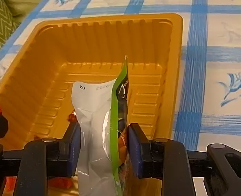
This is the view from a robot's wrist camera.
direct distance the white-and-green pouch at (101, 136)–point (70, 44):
27 centimetres.
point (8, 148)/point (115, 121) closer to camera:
Point (115, 121).
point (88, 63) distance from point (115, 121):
26 centimetres.
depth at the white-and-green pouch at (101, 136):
14 centimetres.
